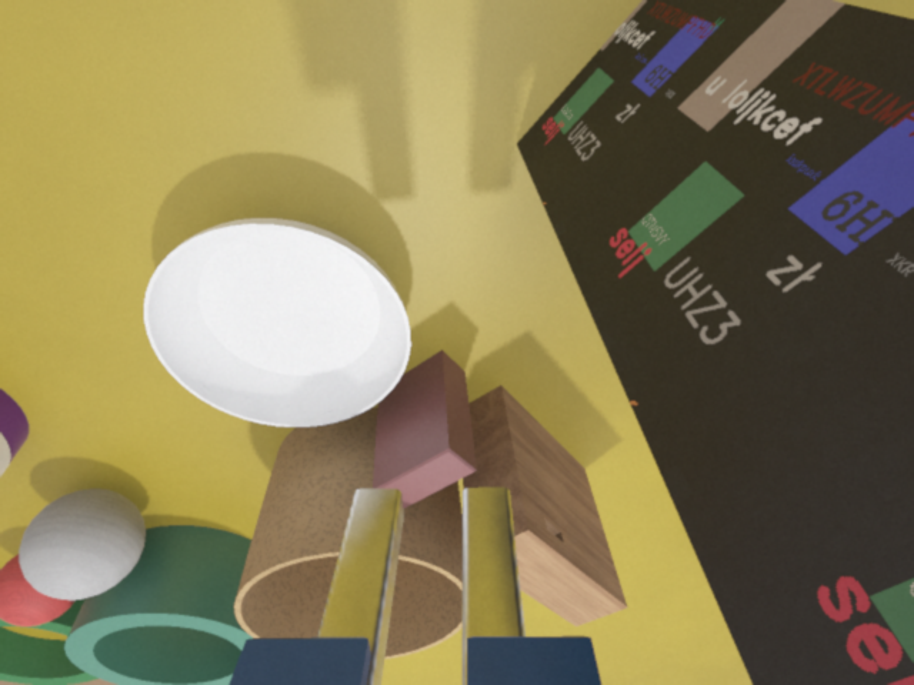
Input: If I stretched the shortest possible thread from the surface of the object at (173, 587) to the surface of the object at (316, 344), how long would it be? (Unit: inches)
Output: 4.8 inches
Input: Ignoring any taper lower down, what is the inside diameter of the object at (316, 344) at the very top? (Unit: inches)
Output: 3.5 inches
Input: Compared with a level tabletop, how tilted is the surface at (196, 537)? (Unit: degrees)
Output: 90 deg
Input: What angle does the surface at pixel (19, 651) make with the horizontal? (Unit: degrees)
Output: 90 deg
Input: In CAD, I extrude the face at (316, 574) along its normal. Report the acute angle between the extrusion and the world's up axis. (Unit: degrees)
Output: 88 deg
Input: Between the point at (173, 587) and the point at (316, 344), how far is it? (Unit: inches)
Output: 6.3 inches
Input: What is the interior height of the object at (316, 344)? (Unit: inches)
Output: 0.7 inches
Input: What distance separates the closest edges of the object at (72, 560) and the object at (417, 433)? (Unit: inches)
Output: 5.4 inches
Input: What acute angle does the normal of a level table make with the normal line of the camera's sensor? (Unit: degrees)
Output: 39 deg
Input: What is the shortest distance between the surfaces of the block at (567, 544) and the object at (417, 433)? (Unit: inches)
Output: 0.7 inches
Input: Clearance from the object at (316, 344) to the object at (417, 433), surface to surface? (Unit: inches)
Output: 0.4 inches
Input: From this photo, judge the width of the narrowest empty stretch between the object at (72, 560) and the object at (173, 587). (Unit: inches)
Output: 0.2 inches
